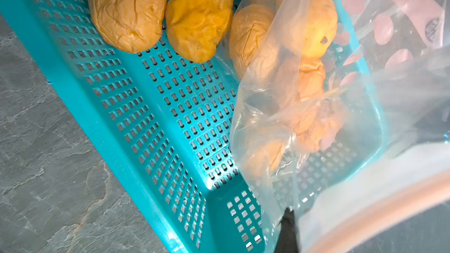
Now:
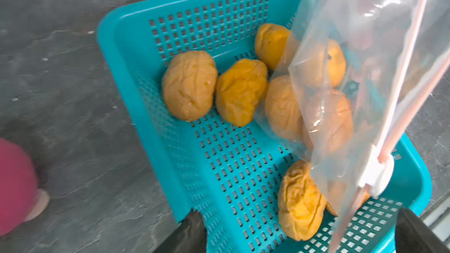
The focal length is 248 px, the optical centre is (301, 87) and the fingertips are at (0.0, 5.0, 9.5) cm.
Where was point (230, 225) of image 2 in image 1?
[190, 159]
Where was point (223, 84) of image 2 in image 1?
[174, 14]
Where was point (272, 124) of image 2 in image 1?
[236, 67]
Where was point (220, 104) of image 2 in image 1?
[171, 37]
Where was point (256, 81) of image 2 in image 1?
[218, 14]
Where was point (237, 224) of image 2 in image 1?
[197, 157]
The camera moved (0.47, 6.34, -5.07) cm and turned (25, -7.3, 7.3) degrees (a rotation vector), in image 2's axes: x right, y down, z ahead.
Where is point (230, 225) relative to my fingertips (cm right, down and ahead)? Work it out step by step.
Same point in image 1: (190, 159)
Lens distortion: small
Corrected for the turn = (190, 159) rotated by (-25, 7.3, -7.3) degrees = (221, 312)
Parallax in y = 312 − 225 = 87 px
Pixels from centre = 312 − 87 = 225 px
Depth = (focal length × move down − pixels from centre × move ahead) ÷ parallax = (248 × 6.34 − 225 × (-5.07)) ÷ 87 = (1572.32 − (-1140.75)) ÷ 87 = 2713.07 ÷ 87 = 31.2 cm
Right of the camera ≈ -8.8 cm
Down from the camera ≈ 16.5 cm
Offset = (right, down, depth) − fingertips = (-8.8, 16.5, 31.2) − (0.0, 5.0, 9.5) = (-8.8, 11.5, 21.7) cm
Between the fingers? no
